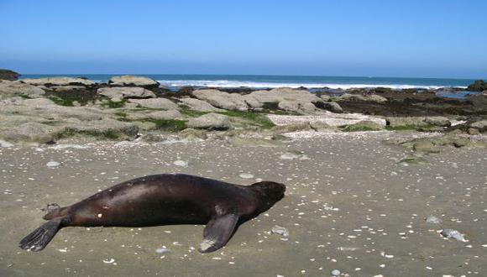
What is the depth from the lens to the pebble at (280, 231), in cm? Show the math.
Opposite edges: (271, 228), (288, 236)
True size across the line of sight ≈ 30.7 cm
Apparent size = √((288 − 271)² + (236 − 228)²) = 19 px
Focal length ≈ 490 px
Distance from the camera = focal length × true size / apparent size = 490 × 30.7 / 19 = 791.7 cm
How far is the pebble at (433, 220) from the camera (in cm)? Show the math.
Opposite edges: (425, 218), (442, 221)
True size across the line of sight ≈ 28.9 cm
Apparent size = √((442 − 425)² + (221 − 218)²) = 17 px
Distance from the camera = focal length × true size / apparent size = 490 × 28.9 / 17 = 833.0 cm
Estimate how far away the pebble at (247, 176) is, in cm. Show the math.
Opposite edges: (239, 175), (253, 176)
True size across the line of sight ≈ 36.5 cm
Apparent size = √((253 − 239)² + (176 − 175)²) = 14 px
Distance from the camera = focal length × true size / apparent size = 490 × 36.5 / 14 = 1277.5 cm
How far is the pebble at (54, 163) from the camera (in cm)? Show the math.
Opposite edges: (46, 164), (60, 164)
True size across the line of sight ≈ 36.7 cm
Apparent size = 60 − 46 = 14 px
Distance from the camera = focal length × true size / apparent size = 490 × 36.7 / 14 = 1284.5 cm
